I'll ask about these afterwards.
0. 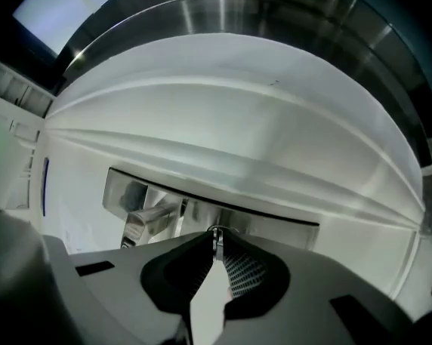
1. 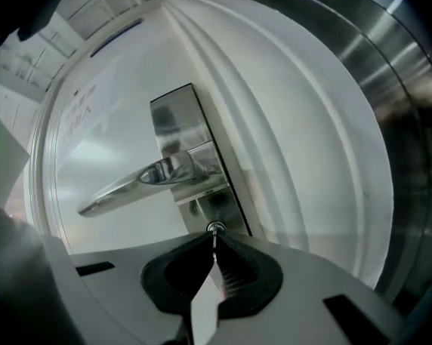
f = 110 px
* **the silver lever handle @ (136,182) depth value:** 67 mm
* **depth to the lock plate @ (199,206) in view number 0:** 123 mm
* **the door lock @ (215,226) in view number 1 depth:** 117 mm
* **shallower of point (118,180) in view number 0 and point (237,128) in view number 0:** Point (237,128) in view number 0
